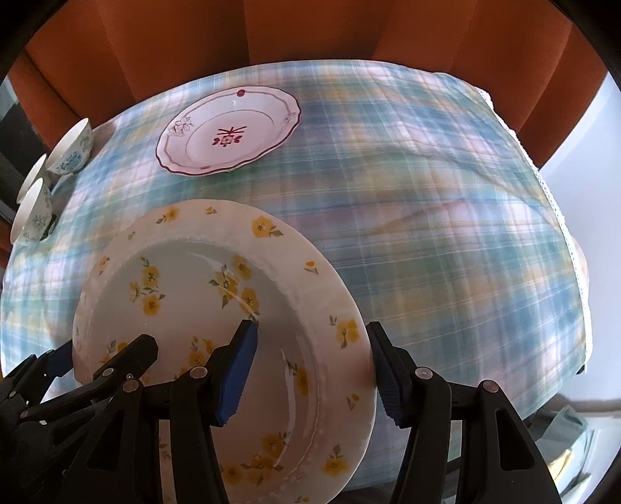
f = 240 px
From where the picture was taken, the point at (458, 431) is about 13.9 centimetres away.
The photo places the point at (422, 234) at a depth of 20.3 centimetres.
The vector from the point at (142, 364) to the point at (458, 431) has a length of 24.0 centimetres.
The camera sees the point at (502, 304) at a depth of 17.8 centimetres.
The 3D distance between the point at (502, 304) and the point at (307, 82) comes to 40.2 centimetres.
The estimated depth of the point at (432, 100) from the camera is 29.2 centimetres.
